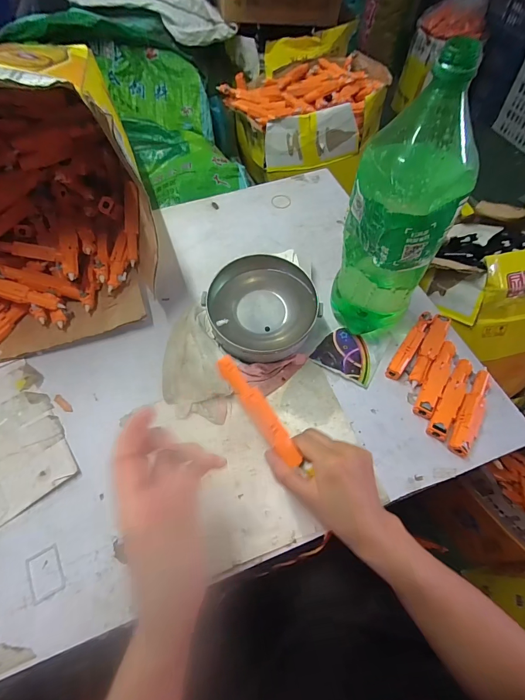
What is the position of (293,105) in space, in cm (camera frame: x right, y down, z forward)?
(6.9, -55.1, 79.4)

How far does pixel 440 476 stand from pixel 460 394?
4.15 inches

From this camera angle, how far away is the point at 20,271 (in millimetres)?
484

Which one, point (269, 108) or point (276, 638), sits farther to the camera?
point (269, 108)

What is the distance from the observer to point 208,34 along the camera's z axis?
83.5 cm

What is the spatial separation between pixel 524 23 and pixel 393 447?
6.068 feet

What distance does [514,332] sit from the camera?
56.2cm

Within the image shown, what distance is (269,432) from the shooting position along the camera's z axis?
1.076 feet

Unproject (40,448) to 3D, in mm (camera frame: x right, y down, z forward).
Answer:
(-266, 117, 421)

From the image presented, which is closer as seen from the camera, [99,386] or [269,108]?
[99,386]

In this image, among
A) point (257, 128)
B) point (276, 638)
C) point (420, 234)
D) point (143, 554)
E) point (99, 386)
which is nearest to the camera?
point (143, 554)

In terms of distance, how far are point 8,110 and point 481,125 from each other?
6.454 feet

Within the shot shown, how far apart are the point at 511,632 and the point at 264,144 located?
880 millimetres

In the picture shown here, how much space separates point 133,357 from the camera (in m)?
0.495

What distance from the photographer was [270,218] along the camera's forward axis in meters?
0.636

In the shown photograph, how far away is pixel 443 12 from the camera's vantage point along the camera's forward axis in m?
1.407

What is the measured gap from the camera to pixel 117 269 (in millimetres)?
506

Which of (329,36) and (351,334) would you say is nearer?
(351,334)

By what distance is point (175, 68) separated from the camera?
847 mm

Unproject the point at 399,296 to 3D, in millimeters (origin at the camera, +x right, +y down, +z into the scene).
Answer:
(164, -63, 420)

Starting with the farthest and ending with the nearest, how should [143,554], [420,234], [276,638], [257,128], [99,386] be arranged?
1. [257,128]
2. [99,386]
3. [276,638]
4. [420,234]
5. [143,554]

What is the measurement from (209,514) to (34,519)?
188 millimetres

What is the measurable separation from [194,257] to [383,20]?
197.2 centimetres
